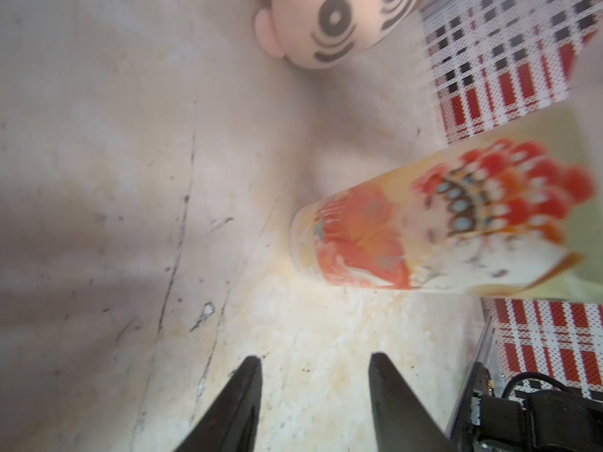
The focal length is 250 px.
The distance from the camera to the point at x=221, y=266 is 145 mm.
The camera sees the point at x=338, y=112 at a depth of 257 mm.
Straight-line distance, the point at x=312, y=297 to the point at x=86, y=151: 149 mm.
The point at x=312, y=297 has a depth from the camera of 190 mm.
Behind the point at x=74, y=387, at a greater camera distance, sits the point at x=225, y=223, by 52 mm.
